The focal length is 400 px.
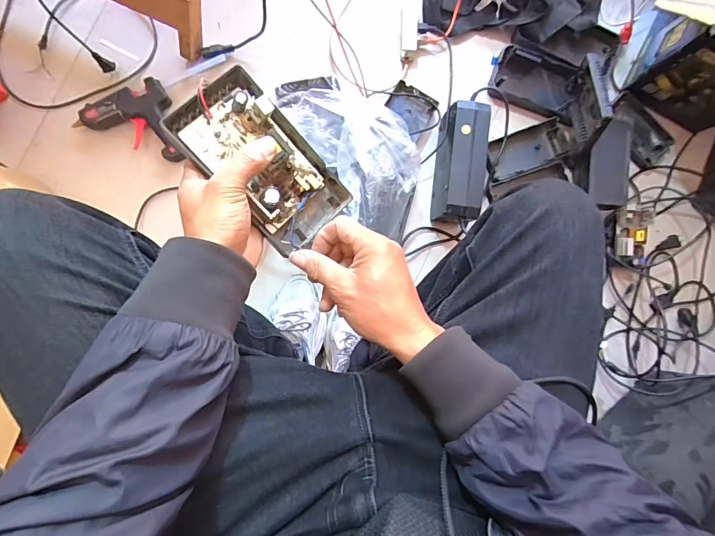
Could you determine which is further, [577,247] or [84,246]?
[577,247]

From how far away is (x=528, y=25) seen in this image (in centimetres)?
78.7

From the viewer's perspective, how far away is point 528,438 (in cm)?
29.1

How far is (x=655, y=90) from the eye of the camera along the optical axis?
2.477 ft

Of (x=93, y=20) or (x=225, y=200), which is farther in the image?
(x=93, y=20)

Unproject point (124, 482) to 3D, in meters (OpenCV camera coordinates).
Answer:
(-0.142, 0.131, 0.240)

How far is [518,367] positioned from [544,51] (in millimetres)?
720

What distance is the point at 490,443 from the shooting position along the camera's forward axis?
0.974 feet

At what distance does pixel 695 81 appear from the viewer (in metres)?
0.709

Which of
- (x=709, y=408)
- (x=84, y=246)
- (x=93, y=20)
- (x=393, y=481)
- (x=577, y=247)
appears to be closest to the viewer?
(x=84, y=246)

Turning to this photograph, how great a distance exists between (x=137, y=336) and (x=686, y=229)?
3.174ft

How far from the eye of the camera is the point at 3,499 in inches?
8.69

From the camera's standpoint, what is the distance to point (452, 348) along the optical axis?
1.078ft

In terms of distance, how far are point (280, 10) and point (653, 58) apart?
2.401 ft

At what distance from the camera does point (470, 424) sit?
1.009 ft

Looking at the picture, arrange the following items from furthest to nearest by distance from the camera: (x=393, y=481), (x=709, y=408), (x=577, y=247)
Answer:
(x=709, y=408)
(x=577, y=247)
(x=393, y=481)

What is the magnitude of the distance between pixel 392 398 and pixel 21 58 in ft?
3.041

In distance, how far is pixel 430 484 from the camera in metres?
0.356

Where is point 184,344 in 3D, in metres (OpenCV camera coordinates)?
(-0.126, 0.056, 0.287)

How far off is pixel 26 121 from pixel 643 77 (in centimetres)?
118.5

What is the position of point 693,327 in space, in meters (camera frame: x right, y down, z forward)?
(0.671, 0.120, 0.792)

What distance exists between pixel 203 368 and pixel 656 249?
35.82 inches

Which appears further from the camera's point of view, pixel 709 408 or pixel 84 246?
pixel 709 408
